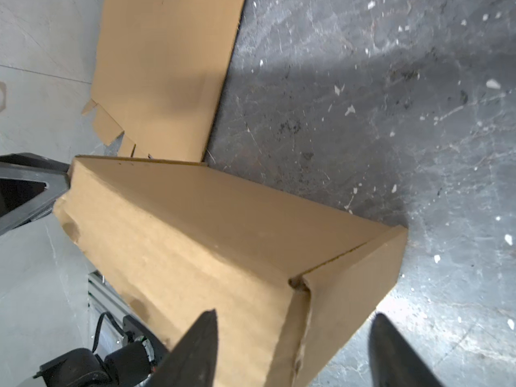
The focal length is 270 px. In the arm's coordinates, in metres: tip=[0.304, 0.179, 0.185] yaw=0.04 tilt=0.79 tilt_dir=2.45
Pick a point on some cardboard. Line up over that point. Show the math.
Cardboard: pixel (194, 240)
Going straight down, the gripper lands at: (335, 291)
Offset right in the image ~ -0.068 m
Offset up in the image ~ 0.018 m
Image right, in the arm's axes = (cos(yaw), sin(yaw)) = (cos(0.04), sin(0.04)) = (0.999, 0.040)
Image up, in the arm's axes = (-sin(yaw), cos(yaw)) = (-0.040, 0.999)
Move = offset right * image right + offset up * image up = -0.068 * (0.999, 0.040) + 0.018 * (-0.040, 0.999) = (-0.069, 0.015) m
New position = tip + move = (0.304, 0.179) + (-0.069, 0.015) = (0.235, 0.194) m
Distance to move = sqrt((-0.069)**2 + 0.015**2) = 0.071 m
Lined up before the move (within 0.02 m)? 0.071 >= 0.02, so no
